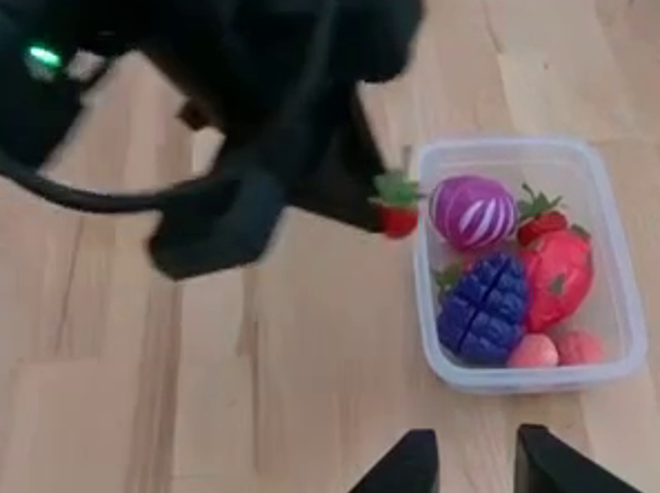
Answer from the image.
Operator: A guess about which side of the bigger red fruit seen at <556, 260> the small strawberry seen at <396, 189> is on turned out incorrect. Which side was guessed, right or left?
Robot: right
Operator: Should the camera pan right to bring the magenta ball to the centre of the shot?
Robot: yes
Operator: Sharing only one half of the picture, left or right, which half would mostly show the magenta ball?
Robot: right
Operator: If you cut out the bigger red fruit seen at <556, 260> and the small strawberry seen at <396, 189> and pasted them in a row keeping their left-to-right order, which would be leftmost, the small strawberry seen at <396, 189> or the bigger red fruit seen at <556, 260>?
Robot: the small strawberry
